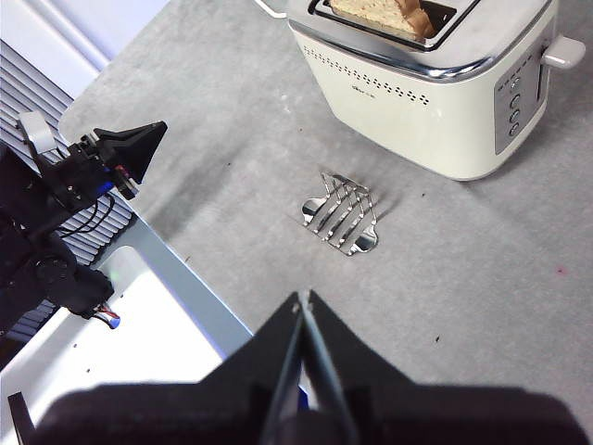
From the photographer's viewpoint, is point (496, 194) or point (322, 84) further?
point (322, 84)

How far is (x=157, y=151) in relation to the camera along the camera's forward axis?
0.713m

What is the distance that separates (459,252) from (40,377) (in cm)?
58.3

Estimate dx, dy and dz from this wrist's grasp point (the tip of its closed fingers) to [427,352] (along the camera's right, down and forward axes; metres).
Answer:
(0.121, 0.100, 0.290)

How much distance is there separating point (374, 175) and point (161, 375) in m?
0.363

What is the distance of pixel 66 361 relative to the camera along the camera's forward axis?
58.1 cm

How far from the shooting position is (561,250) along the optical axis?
408 mm

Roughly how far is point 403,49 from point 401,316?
0.260m

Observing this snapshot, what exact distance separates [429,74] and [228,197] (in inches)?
13.76

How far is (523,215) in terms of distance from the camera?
0.437 metres

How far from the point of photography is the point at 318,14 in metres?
0.427

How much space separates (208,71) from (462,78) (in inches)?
21.49

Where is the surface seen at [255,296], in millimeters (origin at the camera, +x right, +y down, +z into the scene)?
(-60, 93, 516)

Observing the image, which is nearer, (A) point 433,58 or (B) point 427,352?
(A) point 433,58

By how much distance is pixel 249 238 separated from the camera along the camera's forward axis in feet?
1.830

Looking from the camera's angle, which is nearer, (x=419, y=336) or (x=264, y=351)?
(x=264, y=351)

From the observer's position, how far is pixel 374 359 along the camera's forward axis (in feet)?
0.291

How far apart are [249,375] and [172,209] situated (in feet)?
1.933

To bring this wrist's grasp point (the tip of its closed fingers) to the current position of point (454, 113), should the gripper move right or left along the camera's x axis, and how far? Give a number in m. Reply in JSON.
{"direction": "right", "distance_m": 0.130}

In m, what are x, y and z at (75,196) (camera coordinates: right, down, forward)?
(-0.259, -0.028, 0.476)

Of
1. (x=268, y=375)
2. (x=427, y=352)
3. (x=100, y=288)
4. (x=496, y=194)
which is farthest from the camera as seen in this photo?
(x=100, y=288)

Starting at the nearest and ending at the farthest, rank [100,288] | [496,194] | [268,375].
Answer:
[268,375] < [496,194] < [100,288]

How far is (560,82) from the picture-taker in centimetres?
48.7

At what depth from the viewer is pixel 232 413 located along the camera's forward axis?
53mm

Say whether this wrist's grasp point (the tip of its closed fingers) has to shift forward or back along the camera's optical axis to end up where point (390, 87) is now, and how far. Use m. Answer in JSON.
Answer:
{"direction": "forward", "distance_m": 0.264}

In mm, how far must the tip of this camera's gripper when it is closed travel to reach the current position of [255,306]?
397

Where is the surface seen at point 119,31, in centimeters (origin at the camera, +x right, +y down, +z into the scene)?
(-58.9, -60.9, 134.6)
